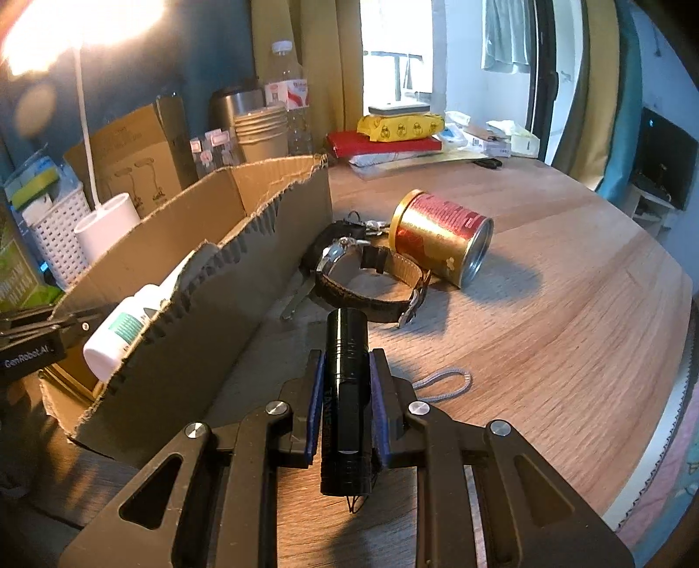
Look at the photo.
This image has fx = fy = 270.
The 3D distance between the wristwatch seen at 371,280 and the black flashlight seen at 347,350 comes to 0.098 m.
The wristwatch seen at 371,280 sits 0.203 m from the camera.
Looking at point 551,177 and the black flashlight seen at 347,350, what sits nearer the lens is the black flashlight seen at 347,350.
